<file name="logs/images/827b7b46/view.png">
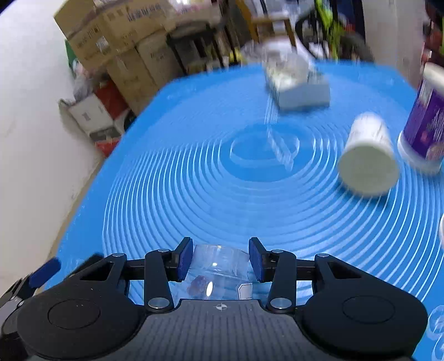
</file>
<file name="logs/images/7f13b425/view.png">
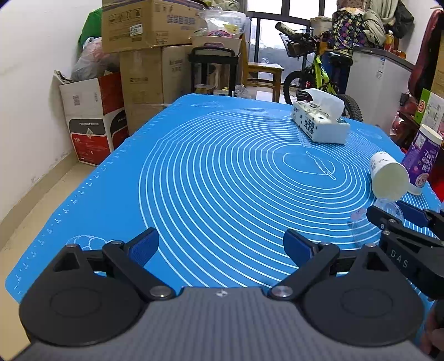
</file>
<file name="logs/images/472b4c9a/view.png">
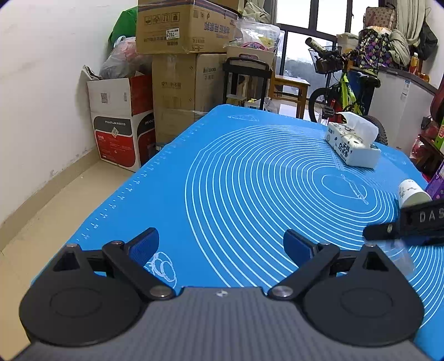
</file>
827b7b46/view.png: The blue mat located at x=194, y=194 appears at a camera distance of 27 cm.
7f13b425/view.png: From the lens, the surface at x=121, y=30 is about 57 cm away.
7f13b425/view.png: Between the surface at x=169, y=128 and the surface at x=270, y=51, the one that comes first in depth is the surface at x=169, y=128.
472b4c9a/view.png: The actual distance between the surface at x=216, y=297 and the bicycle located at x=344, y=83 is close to 152 cm.
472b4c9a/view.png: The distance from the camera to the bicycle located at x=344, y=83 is 112 cm.
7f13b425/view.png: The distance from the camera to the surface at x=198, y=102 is 56 cm.
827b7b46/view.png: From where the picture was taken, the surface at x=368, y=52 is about 40 cm away.
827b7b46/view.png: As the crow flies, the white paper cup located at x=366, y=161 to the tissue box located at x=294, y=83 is 18 cm.
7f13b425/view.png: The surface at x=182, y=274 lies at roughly 17 cm from the camera.
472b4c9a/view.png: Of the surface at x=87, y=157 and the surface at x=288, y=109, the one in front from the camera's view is the surface at x=87, y=157.
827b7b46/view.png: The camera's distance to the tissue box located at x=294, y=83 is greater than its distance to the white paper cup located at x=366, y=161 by 11 cm.
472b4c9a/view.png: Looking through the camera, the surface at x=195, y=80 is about 76 cm away.
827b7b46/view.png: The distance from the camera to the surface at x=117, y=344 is 4 cm.
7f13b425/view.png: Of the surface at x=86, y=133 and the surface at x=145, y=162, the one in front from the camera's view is the surface at x=145, y=162.
